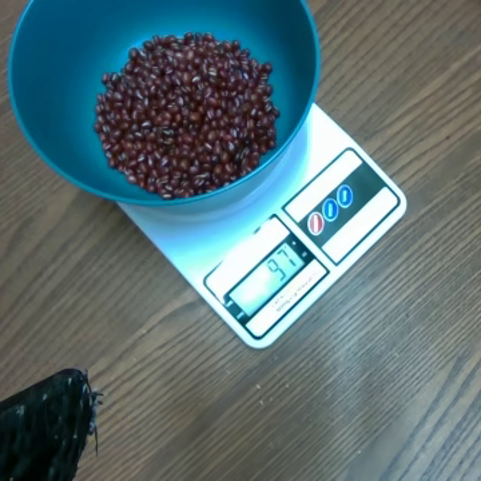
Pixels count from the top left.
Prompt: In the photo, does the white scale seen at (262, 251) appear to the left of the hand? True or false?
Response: true

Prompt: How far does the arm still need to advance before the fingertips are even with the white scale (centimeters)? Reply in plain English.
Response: The gripper's remaining advance to be level with the white scale is 19.3 centimetres.

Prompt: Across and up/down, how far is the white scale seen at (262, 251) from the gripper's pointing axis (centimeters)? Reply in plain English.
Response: To line the gripper up with the white scale seen at (262, 251) in its own frame, it should move 2.7 centimetres to the left and 6.4 centimetres down.

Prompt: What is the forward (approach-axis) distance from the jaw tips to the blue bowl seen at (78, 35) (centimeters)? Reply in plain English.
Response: Along the gripper's pointing direction, the blue bowl lies ahead of the fingertips by 22.7 centimetres.

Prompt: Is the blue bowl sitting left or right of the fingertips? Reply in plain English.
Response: The lateral correction needed for the blue bowl is to the left.

